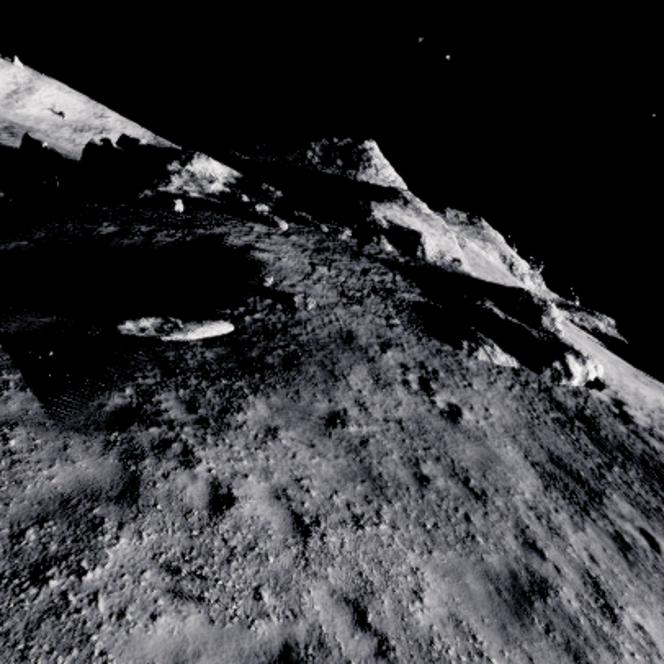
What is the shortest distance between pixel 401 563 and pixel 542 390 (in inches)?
518

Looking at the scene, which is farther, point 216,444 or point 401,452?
point 401,452

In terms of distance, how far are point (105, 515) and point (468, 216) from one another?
6530cm

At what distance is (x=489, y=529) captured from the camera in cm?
848

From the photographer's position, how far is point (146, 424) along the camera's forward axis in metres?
7.11

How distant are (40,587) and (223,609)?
163cm

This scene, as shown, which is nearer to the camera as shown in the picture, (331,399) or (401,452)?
(401,452)

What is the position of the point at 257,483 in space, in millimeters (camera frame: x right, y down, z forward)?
(-1022, 2063, 6944)

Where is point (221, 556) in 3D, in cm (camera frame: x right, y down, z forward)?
(-117, 238, 531)

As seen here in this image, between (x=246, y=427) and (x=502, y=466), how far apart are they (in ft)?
18.8

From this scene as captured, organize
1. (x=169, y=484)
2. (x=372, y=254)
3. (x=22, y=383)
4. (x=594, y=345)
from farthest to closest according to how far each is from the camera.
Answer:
1. (x=594, y=345)
2. (x=372, y=254)
3. (x=22, y=383)
4. (x=169, y=484)

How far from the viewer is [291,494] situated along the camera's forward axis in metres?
7.06

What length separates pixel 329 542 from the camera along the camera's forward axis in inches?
253

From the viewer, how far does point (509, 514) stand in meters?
9.23

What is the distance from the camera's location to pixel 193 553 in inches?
203

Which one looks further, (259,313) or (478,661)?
(259,313)

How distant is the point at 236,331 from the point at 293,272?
7414mm

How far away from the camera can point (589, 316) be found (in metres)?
55.6

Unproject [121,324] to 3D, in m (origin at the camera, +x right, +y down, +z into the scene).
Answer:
(-4.51, -0.15, 10.74)

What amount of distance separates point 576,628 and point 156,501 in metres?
5.54

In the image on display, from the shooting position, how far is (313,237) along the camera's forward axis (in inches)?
1085

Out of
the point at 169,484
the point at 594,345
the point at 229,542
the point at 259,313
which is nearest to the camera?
the point at 229,542

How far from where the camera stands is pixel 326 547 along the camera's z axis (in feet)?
20.6
